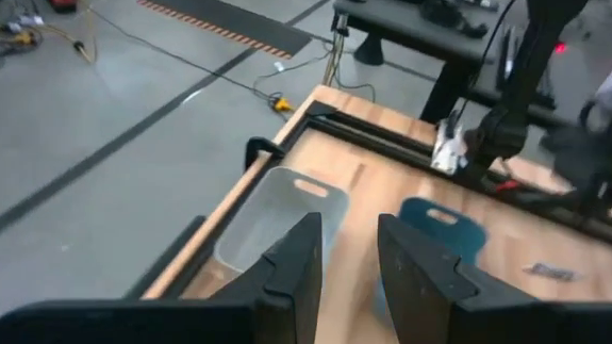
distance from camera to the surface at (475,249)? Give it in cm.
54 cm.
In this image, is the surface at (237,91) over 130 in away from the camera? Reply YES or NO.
NO.
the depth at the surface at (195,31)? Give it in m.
2.76 m.
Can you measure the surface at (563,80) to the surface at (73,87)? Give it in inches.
96 in.
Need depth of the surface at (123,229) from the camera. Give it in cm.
149 cm.
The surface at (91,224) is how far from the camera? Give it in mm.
1483 mm.
